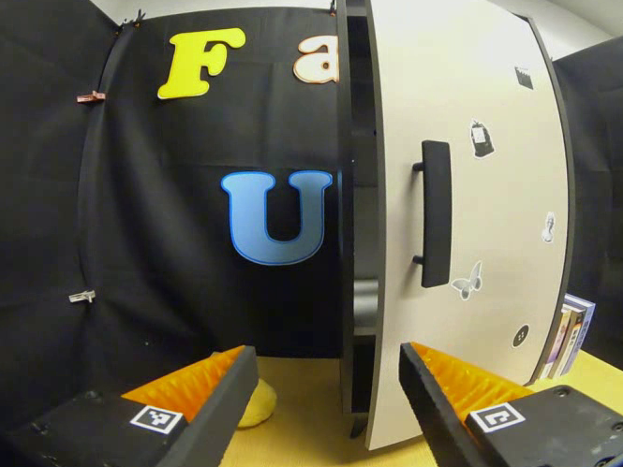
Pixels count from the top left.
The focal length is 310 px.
* **camera depth of point (254, 284):** 86.4 cm
* **viewer distance to point (239, 318):** 87.8 cm
* **estimated depth of point (225, 162):** 82.6 cm
* **point (229, 164) camera distance:** 82.7 cm
* **point (213, 62) / point (254, 284) distance:** 82.1 cm
